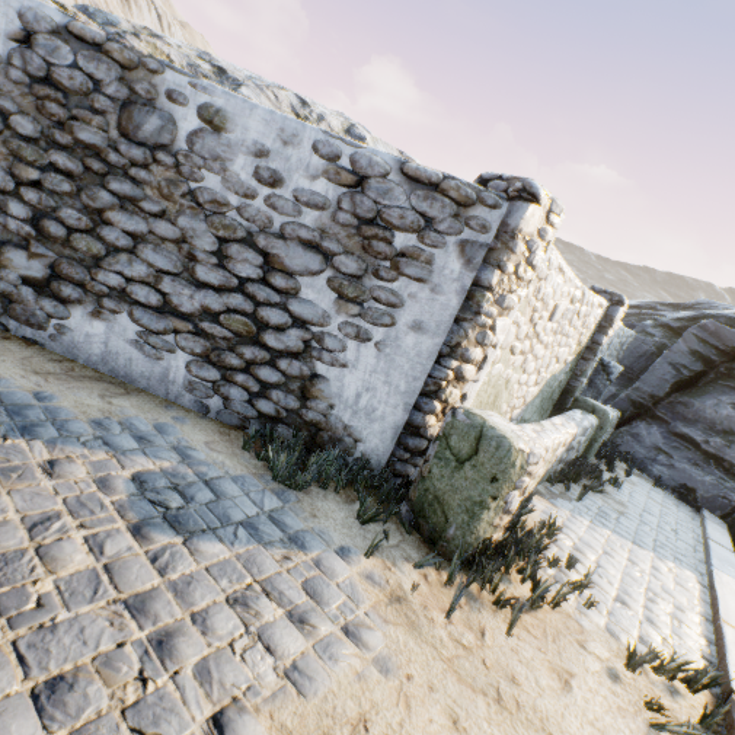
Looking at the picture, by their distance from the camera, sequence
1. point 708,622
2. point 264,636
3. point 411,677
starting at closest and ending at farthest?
1. point 264,636
2. point 411,677
3. point 708,622

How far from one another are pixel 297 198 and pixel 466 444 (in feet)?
8.65

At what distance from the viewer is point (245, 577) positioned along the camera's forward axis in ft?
9.55

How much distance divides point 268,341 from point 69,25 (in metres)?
3.28

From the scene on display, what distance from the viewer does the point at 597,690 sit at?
134 inches

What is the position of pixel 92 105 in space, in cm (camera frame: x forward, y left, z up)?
(397, 249, 237)

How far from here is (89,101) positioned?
13.0ft

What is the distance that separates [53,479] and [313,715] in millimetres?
2103

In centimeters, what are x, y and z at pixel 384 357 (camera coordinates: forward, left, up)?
(445, -15, 11)

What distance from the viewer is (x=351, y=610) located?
10.0ft

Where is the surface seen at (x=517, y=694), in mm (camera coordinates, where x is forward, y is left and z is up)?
(3028, -913, -2007)

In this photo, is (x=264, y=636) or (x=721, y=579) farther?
(x=721, y=579)

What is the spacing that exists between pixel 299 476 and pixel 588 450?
692 centimetres

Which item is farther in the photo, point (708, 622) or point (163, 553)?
point (708, 622)

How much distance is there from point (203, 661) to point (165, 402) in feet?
9.02

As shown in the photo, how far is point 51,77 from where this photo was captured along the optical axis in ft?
12.8

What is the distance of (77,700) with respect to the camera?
1.90 m

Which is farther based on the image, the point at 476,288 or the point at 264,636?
the point at 476,288

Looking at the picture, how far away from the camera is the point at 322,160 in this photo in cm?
406

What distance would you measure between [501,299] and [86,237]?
3954 millimetres

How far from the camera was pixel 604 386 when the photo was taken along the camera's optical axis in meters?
11.2

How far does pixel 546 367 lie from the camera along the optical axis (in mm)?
7691

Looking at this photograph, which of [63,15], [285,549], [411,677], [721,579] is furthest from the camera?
[721,579]
